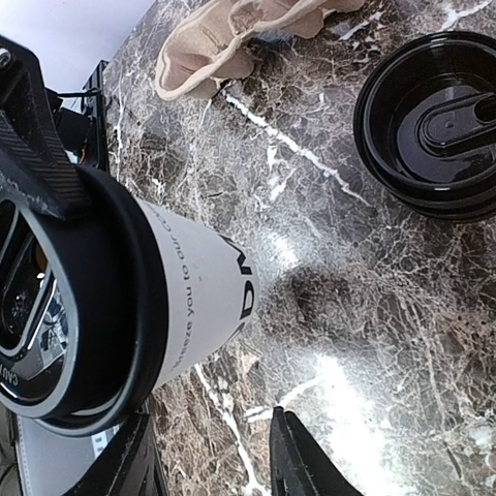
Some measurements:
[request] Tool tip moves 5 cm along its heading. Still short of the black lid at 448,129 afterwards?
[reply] yes
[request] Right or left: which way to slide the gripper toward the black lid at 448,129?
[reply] It's right for the black lid at 448,129.
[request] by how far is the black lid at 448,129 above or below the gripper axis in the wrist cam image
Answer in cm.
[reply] Nudge it 8.0 cm up.
